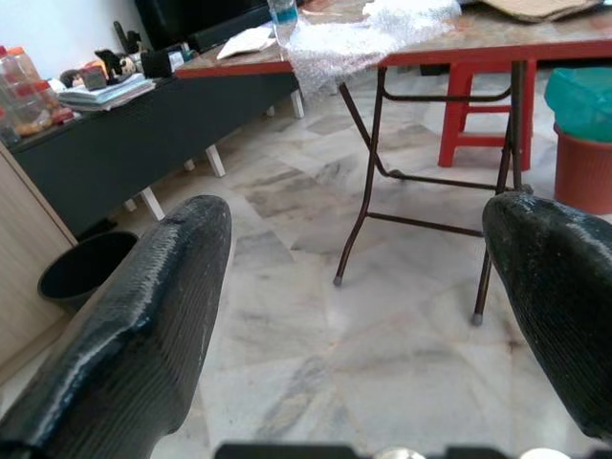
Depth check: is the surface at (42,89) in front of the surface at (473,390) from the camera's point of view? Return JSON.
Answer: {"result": false}
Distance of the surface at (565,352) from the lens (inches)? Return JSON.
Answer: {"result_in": 2.8}
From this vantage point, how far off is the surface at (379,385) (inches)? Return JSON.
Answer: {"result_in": 36.3}
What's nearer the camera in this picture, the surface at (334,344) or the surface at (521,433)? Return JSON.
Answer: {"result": "surface at (521,433)"}
